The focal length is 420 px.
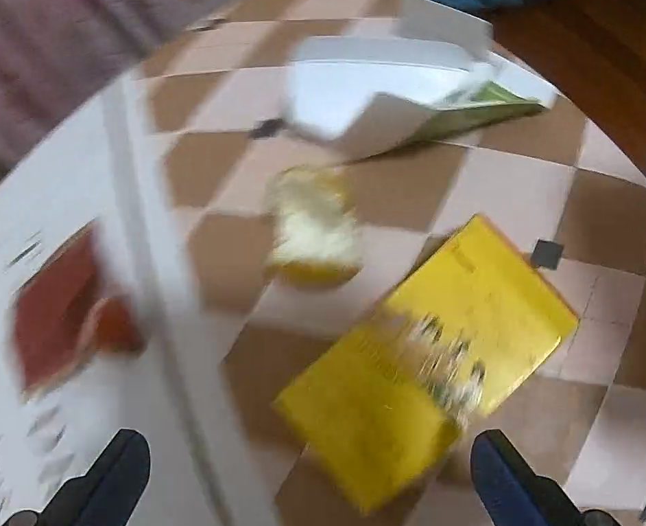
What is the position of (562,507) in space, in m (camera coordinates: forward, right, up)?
(0.064, 0.049, -0.047)

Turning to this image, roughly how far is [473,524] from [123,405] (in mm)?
151

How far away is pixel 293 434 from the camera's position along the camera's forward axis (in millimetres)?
145

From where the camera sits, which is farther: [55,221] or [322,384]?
[55,221]

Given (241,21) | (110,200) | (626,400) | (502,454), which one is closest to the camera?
(502,454)

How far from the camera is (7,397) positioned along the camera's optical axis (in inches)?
6.95

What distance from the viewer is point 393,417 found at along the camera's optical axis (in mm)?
125

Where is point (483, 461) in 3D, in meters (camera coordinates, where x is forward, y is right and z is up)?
(0.092, 0.041, -0.048)

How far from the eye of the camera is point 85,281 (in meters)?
0.184

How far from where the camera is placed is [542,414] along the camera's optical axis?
12.9cm

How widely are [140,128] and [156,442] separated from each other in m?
0.173

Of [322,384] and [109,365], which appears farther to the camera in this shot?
[109,365]

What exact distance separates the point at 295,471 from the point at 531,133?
0.176 metres

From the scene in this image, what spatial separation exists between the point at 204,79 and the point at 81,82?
72.8 cm

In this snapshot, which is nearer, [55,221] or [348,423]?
[348,423]

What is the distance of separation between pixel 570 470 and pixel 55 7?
0.966 metres

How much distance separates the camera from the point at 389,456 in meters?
0.122

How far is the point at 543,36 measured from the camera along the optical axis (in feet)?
2.463

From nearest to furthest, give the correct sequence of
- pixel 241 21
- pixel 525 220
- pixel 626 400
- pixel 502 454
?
pixel 502 454 → pixel 626 400 → pixel 525 220 → pixel 241 21

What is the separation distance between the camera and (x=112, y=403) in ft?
0.534

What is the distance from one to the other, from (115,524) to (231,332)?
0.318ft

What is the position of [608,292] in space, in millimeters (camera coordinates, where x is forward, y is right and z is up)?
(140, 114, -8)

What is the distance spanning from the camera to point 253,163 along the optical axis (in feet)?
0.634
